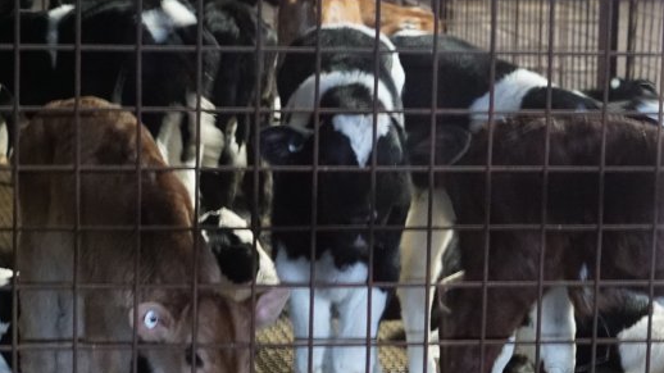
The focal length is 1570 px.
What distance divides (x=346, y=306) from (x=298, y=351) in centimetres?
26

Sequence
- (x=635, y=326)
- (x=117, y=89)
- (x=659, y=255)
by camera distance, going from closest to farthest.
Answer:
(x=659, y=255)
(x=635, y=326)
(x=117, y=89)

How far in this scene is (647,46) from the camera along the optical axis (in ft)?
39.7

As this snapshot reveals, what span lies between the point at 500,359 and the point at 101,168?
2206mm

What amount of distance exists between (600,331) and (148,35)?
275 centimetres

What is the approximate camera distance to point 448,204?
646 centimetres

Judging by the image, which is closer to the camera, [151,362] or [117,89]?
[151,362]

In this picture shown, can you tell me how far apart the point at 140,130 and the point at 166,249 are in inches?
44.2

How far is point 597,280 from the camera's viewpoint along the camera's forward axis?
4432mm

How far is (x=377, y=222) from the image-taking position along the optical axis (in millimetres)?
5610

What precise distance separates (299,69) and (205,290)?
1752 mm

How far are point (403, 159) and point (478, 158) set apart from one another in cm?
28

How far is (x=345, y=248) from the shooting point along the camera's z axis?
17.7 ft

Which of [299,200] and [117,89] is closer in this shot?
[299,200]

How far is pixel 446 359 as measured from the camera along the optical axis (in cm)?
540

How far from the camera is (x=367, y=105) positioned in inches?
227

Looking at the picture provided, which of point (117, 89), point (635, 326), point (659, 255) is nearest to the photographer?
point (659, 255)

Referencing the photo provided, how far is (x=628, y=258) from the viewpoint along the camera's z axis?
16.7 feet

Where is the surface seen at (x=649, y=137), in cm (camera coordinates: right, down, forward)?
(104, -16, 512)

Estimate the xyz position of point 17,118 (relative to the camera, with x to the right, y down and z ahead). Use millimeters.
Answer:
(-785, -169, 3961)

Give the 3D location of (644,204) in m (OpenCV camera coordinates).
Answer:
(1.00, 0.06, 5.03)

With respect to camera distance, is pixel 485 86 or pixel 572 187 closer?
pixel 572 187

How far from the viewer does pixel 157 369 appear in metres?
5.24
